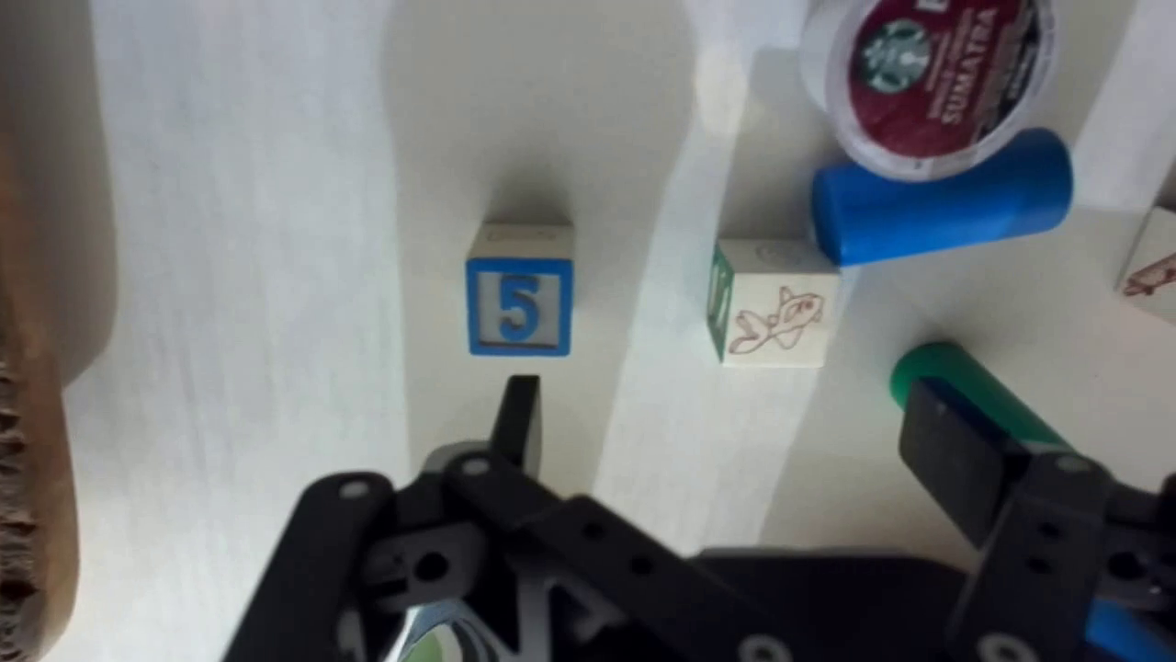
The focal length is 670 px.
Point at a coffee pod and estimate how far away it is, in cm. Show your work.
Location: (928, 77)
Opposite edges: (824, 91), (1039, 91)
Size in the image = 1039 - 824 = 215 px
Physical size ~ 4.7 cm
Distance = focal length * physical size / size in the image = 670 * 4.7 / 215 = 14.6 cm
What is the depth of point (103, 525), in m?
0.256
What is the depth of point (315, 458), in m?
0.243
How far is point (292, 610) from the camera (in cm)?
8.3
